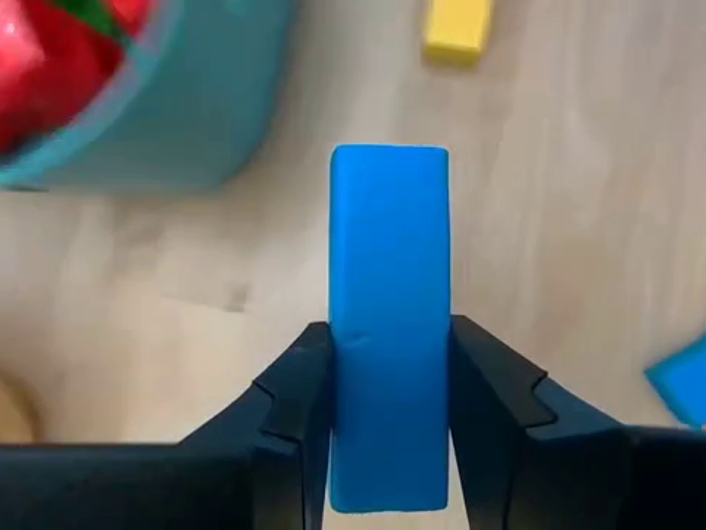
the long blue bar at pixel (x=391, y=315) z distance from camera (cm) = 9.5
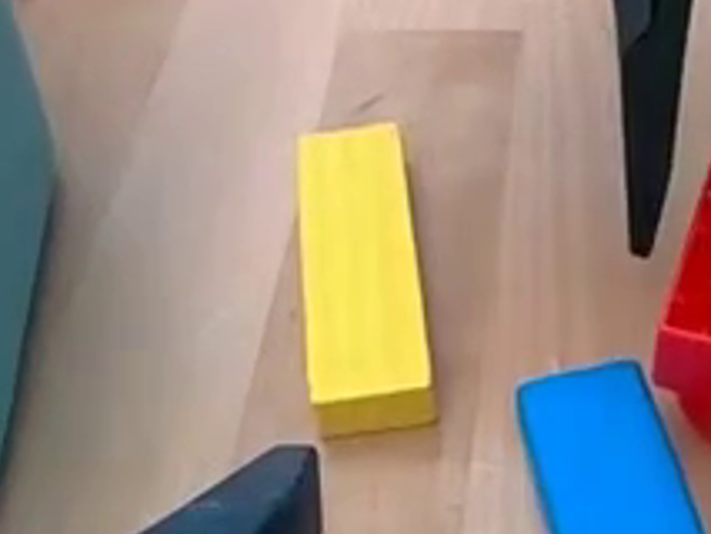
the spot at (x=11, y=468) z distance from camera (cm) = 22.3
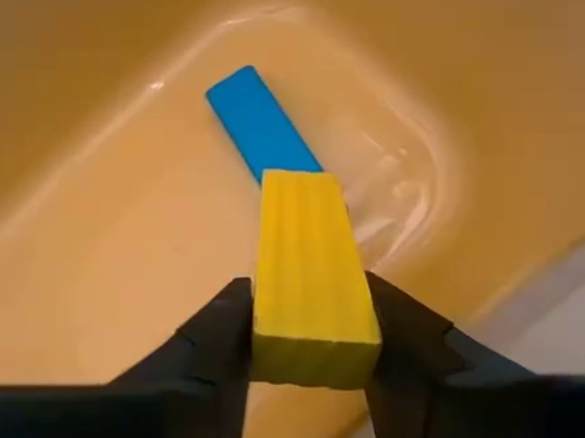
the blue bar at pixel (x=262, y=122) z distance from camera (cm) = 17.5
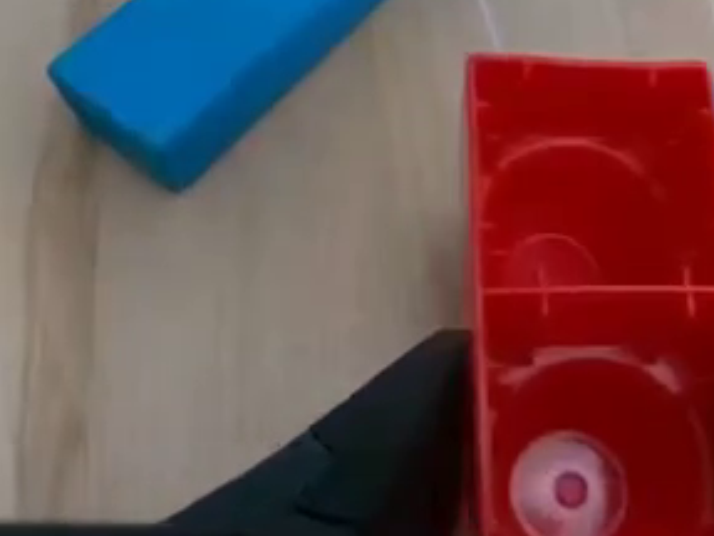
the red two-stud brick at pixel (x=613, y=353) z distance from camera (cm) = 8.8
